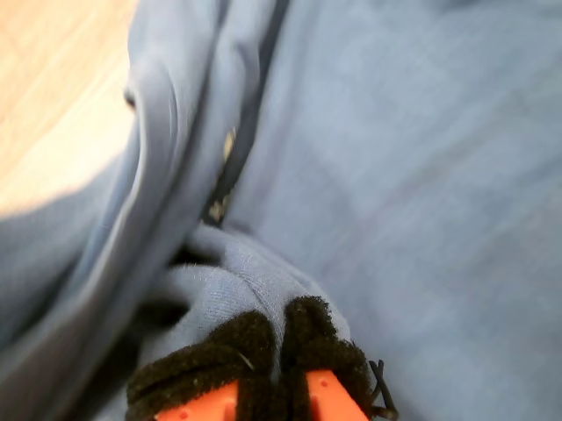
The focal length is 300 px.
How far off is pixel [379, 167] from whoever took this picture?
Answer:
0.161 metres.
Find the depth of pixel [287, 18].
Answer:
0.177 metres.
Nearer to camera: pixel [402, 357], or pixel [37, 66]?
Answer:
Pixel [402, 357].
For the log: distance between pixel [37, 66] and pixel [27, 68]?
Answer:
0.011 metres.
